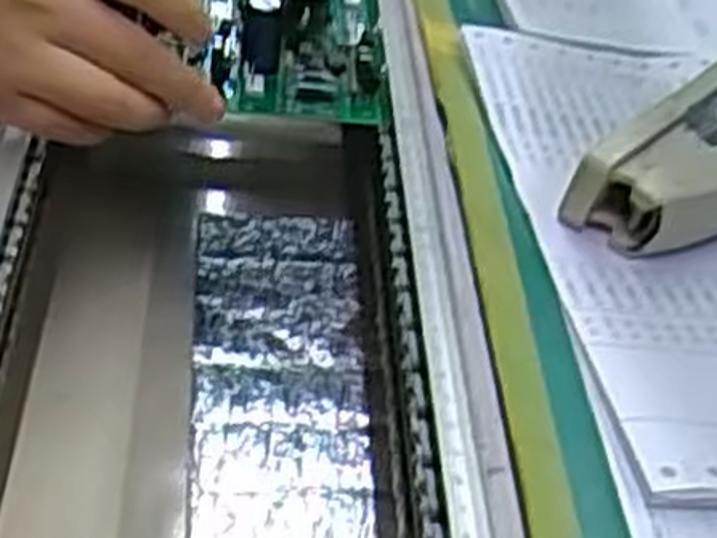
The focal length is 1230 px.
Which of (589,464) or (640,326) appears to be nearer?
(589,464)

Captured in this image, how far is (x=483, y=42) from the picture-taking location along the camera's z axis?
49.9 centimetres

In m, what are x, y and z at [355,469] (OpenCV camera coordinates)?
(-0.002, 0.075, 0.471)

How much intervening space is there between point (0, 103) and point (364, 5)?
20.1cm

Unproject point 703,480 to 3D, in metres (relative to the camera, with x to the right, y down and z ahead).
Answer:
(0.090, 0.055, 0.337)

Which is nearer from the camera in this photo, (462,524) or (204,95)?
(462,524)

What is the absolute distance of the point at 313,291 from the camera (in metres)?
0.546

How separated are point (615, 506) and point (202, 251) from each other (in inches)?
10.85

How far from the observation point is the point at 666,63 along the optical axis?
52.6 cm

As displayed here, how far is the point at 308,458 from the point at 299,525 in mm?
33

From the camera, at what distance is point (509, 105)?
478mm

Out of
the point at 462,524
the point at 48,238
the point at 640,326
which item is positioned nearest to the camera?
the point at 462,524

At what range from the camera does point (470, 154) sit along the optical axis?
0.440m

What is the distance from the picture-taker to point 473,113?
1.523 feet

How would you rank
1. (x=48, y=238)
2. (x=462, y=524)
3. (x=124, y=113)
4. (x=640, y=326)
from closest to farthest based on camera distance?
(x=462, y=524)
(x=640, y=326)
(x=124, y=113)
(x=48, y=238)

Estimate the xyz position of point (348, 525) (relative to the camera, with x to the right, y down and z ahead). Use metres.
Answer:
(-0.004, 0.092, 0.451)

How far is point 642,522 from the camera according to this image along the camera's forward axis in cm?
33.0

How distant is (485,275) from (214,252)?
0.198m

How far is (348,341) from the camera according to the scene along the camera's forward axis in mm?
524

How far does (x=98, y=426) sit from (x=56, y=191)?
0.154 metres

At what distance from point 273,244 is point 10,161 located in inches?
6.60

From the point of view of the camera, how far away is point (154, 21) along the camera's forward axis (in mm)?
433
